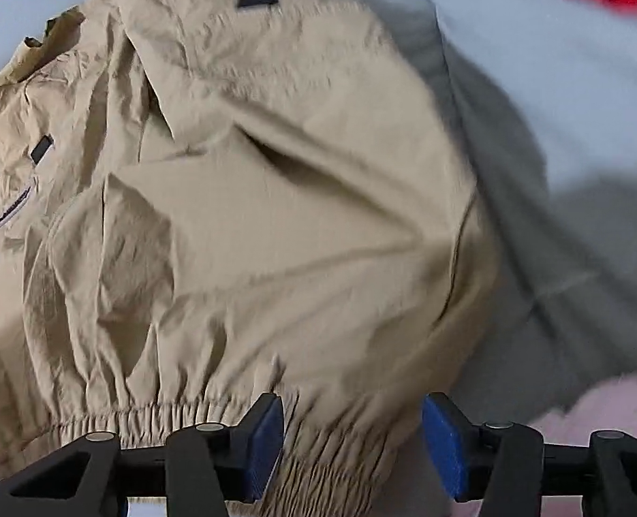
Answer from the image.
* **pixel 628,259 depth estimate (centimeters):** 20.8
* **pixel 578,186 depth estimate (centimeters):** 22.1
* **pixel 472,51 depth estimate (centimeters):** 27.6
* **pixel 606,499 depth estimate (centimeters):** 5.9
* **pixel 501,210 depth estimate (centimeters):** 25.0
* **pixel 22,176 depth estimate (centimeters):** 43.5
